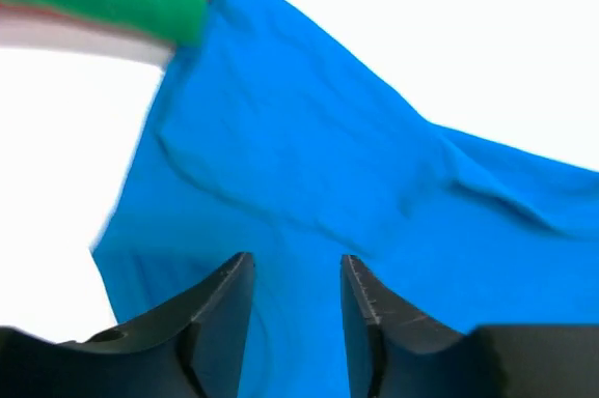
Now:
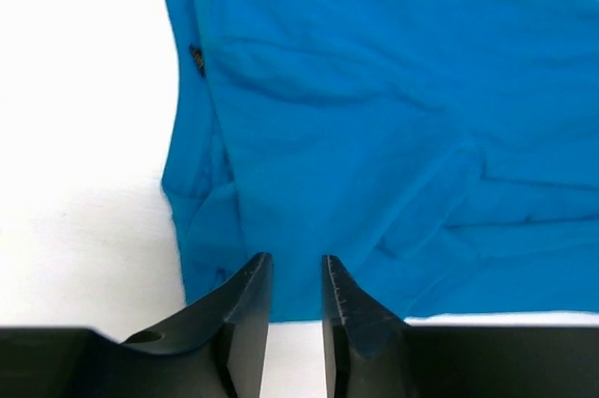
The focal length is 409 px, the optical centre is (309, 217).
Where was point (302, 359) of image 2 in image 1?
out of view
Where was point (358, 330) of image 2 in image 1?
on the gripper
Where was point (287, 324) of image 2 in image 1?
out of view
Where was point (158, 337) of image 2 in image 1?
on the gripper
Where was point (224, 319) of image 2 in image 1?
on the gripper
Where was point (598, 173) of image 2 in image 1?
hidden
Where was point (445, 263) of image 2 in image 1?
out of view
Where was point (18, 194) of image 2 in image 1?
out of view
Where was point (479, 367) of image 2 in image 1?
on the gripper
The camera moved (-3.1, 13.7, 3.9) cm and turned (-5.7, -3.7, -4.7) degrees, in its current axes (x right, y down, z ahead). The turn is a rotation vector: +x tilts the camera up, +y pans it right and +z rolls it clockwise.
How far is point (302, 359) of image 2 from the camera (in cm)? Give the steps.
In image 1: out of view, so can't triangulate
Depth by eye ≈ 30.4 cm
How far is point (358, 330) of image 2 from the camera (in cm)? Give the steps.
In image 1: it moves with the camera, so can't triangulate
Depth by eye ≈ 7.9 cm
